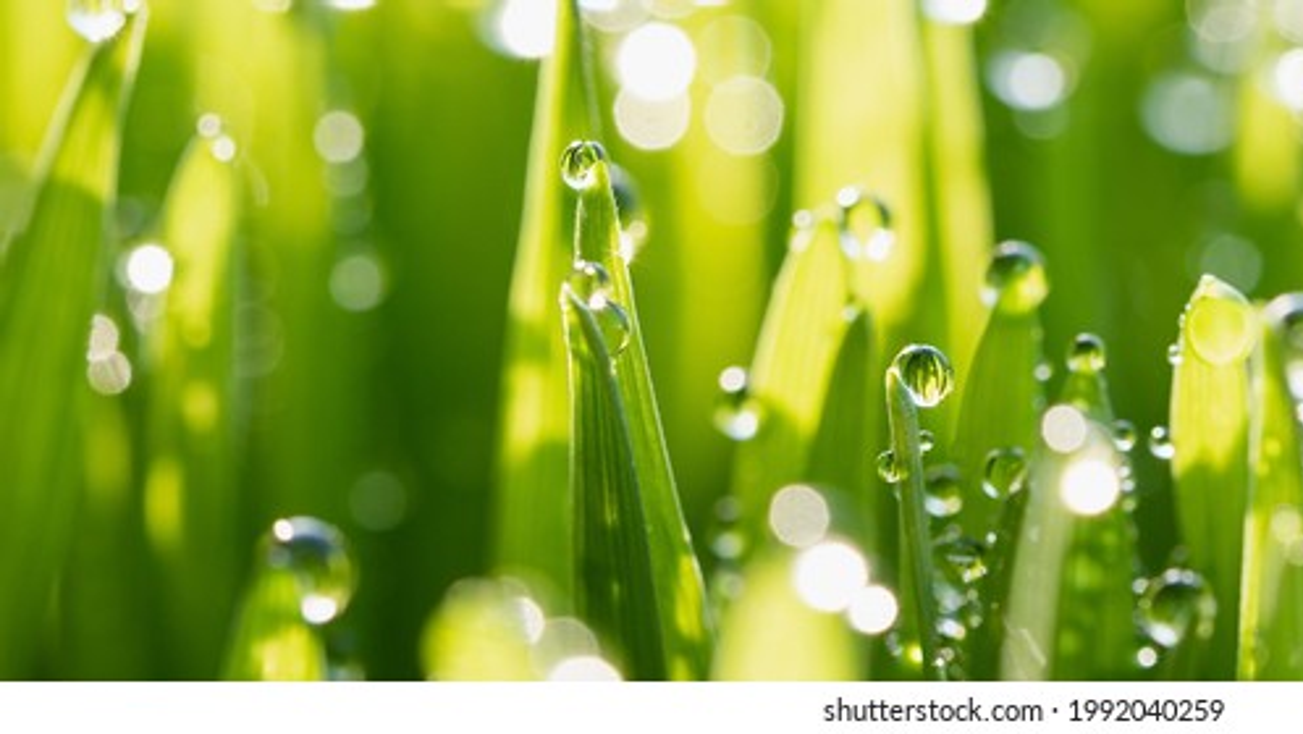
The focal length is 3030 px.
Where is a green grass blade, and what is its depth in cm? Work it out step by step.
Location: (195, 410)
Endpoints: (190, 672), (205, 137)
Span in pixels = sqrt((205 - 190)^2 + (672 - 137)^2) = 535 px
True span: about 1.7 cm
Depth = focal length * true span / span in pixels = 3030 * 1.7 / 535 = 9.6 cm
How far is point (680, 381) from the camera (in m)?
0.111
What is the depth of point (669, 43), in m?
0.119
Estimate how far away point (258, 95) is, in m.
0.111
